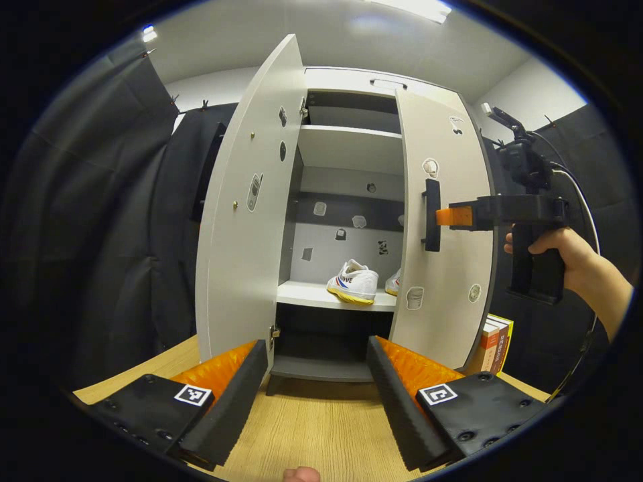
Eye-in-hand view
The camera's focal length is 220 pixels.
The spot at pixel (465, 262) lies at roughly 32.6 cm from the camera.
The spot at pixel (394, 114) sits 51.6 cm from the camera.
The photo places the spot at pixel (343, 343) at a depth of 57.8 cm.
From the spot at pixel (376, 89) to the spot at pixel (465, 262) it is 55.1 cm.
